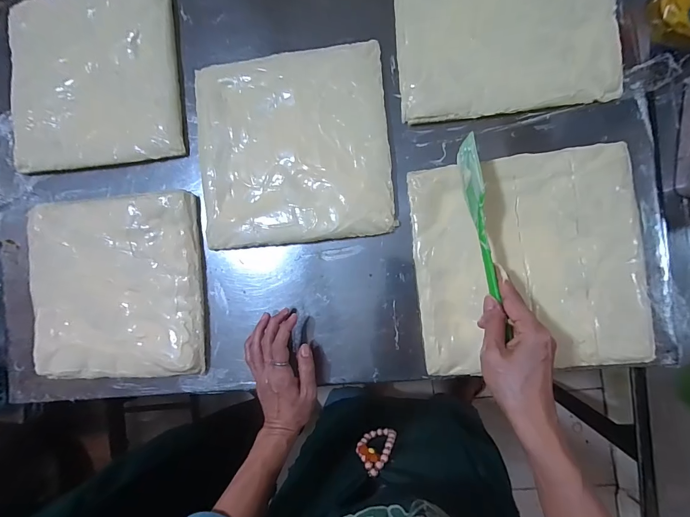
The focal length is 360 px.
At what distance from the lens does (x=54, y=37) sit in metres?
0.497

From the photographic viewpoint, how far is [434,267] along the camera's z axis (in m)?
0.437

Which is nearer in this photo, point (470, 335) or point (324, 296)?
point (470, 335)

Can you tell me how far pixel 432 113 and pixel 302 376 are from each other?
1.196 ft

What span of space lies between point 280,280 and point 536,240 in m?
0.325

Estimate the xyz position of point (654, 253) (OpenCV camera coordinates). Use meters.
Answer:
(0.361, -0.006, 0.414)

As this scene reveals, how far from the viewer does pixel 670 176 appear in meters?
0.494

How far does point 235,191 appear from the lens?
0.473 m

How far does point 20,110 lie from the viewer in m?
0.494

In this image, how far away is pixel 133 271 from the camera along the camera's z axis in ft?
1.583

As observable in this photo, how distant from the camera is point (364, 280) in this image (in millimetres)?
464

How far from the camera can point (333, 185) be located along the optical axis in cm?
45.3

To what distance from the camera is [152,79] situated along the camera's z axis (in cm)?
48.8

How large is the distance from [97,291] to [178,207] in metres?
0.161

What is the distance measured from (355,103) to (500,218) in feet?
0.758

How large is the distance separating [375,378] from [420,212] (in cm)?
21.9

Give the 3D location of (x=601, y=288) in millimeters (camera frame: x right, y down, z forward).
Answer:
(294, 35, 409)

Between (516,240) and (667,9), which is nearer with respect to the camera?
(516,240)

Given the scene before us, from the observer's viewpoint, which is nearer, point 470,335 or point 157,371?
point 470,335

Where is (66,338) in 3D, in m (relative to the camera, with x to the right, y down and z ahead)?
(-0.378, 0.108, 0.483)

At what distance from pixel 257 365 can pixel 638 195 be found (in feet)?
1.632
